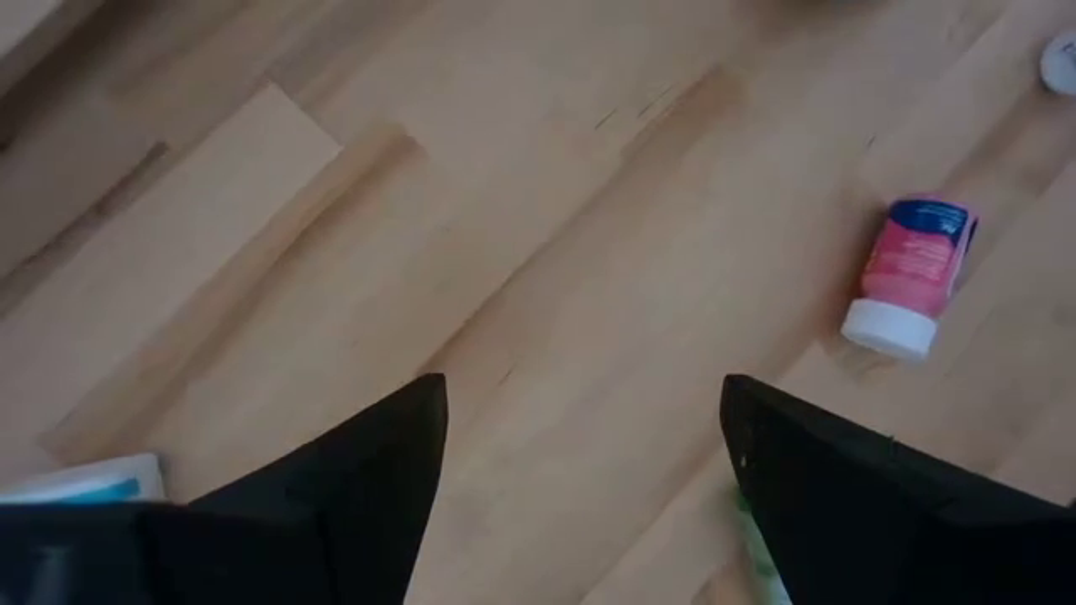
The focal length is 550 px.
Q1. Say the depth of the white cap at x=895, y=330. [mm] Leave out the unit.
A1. 255

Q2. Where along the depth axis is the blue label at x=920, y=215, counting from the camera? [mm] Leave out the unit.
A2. 260

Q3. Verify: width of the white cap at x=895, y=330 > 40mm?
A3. No.

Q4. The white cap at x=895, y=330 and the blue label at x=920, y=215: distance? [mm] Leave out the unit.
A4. 57

